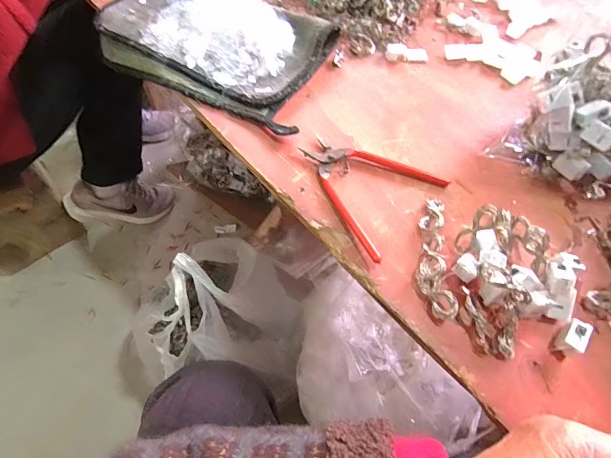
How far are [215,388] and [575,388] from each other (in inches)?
11.63

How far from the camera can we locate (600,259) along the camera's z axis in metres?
0.342

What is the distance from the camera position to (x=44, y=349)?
30.50 inches

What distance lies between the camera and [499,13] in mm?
548

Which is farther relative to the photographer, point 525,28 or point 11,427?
point 11,427

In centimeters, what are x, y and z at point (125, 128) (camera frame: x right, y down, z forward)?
(-38.7, -21.6, 76.6)

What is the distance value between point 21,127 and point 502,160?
648mm

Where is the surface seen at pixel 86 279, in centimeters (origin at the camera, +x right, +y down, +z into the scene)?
(-52.3, 12.1, 85.5)

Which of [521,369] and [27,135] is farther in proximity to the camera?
[27,135]

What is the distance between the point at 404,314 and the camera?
299 mm

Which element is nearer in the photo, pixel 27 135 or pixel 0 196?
pixel 27 135

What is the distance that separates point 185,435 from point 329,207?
22.1cm

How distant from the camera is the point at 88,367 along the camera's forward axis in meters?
0.796

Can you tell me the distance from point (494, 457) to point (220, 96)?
0.405 meters

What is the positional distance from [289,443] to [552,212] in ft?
1.096

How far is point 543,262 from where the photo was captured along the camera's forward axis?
1.022 feet

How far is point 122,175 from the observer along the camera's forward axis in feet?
2.682

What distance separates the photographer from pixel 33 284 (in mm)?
838

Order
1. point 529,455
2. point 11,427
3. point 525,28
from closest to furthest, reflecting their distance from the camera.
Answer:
point 529,455, point 525,28, point 11,427

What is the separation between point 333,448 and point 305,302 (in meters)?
0.597

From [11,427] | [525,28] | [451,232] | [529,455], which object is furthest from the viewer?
[11,427]

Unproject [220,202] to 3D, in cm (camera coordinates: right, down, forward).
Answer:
(-17.6, -5.4, 73.8)

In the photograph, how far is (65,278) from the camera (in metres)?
0.850
